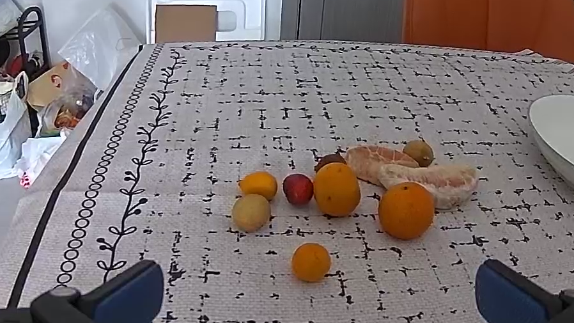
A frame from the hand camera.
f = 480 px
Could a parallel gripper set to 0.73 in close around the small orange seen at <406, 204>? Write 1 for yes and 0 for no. 0
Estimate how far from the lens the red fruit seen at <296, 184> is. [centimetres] The depth is 35.5 cm.
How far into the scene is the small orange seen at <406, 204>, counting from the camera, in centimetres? 33.1 cm from the camera.
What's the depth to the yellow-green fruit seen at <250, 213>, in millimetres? Roughly 328 mm from the viewpoint.
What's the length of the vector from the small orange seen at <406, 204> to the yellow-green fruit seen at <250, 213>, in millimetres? Roughly 110 mm.
